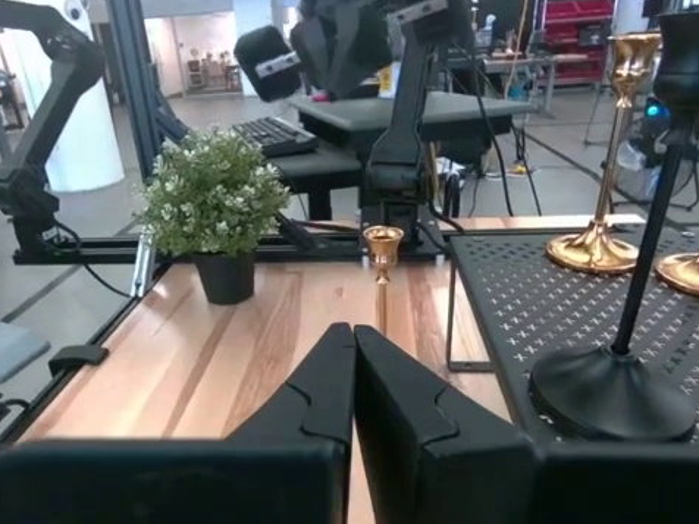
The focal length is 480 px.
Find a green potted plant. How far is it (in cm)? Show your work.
Position in the image: (216, 201)
Edge pixels: (145, 187), (263, 232)
Apparent size = sqrt((263 - 145)^2 + (232 - 187)^2) = 126 px
Actual size: about 14.5 cm
Depth = focal length * actual size / apparent size = 480 * 14.5 / 126 = 55.2 cm
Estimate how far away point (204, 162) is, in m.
0.541
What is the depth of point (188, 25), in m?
4.406
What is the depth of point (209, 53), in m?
4.487
